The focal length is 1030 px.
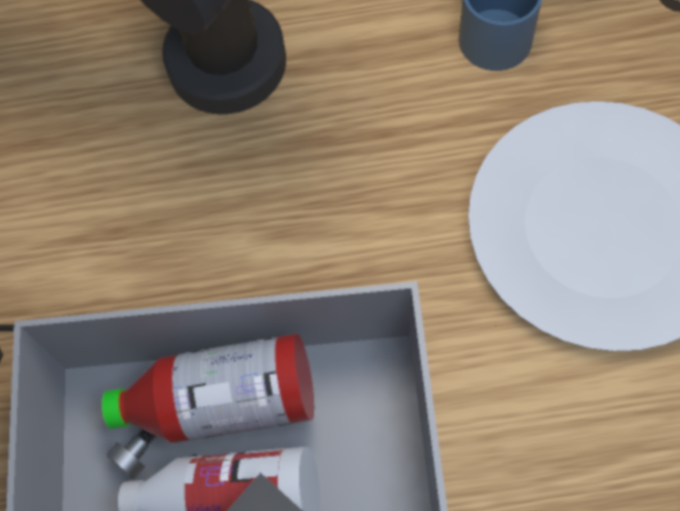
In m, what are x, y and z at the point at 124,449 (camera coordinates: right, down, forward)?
(-0.169, 0.151, 0.811)

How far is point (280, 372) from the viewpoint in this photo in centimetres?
76.6

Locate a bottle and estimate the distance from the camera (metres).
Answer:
(219, 391), 0.770 metres

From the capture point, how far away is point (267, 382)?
2.513ft

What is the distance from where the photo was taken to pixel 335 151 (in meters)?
0.94

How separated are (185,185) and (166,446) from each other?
0.771 feet

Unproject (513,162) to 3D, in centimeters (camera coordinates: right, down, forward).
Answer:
(15.1, -8.2, 90.9)

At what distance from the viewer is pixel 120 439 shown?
845 mm

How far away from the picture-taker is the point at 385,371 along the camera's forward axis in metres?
0.86

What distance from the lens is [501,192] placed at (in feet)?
2.95

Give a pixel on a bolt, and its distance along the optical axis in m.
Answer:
(131, 453), 0.817 m

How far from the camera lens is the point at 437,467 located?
2.328 feet

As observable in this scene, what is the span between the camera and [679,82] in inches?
37.19
